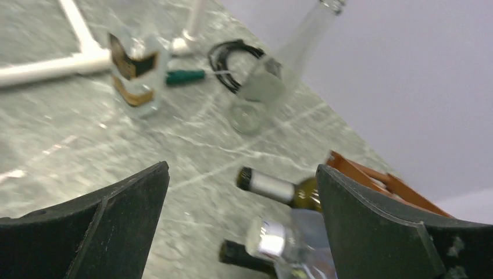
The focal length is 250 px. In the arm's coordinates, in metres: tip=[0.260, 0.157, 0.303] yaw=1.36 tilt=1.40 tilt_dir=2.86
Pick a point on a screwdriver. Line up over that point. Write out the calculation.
Screwdriver: at (178, 77)
Spot straight below the gripper: (177, 238)
Gap right in the image ≈ -0.042 m
Gap up in the image ≈ 0.294 m
Image right, in the arm's axes = (cos(yaw), sin(yaw)) = (cos(1.36), sin(1.36)) = (0.209, 0.978)
Image up, in the arm's axes = (-sin(yaw), cos(yaw)) = (-0.978, 0.209)
Move = gap right × image right + gap up × image up = -0.042 × (0.209, 0.978) + 0.294 × (-0.978, 0.209) = (-0.296, 0.020) m
Goal = tip + move = (0.260, 0.157) + (-0.296, 0.020) = (-0.036, 0.177) m
Length of the move = √((-0.296)² + 0.020²) = 0.297 m
Lined up before moving (within 0.02 m)? 0.297 ≥ 0.02, so no
